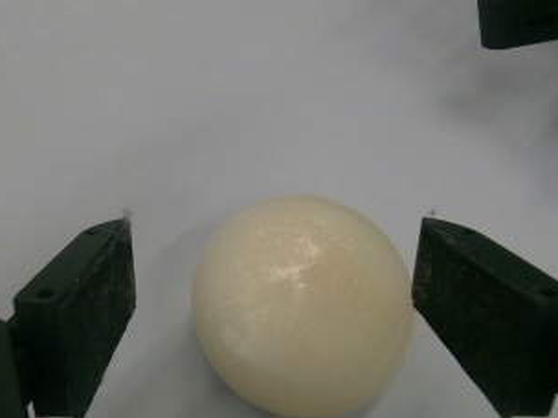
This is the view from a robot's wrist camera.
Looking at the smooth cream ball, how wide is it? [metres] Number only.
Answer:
0.062
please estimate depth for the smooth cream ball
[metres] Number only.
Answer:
0.109
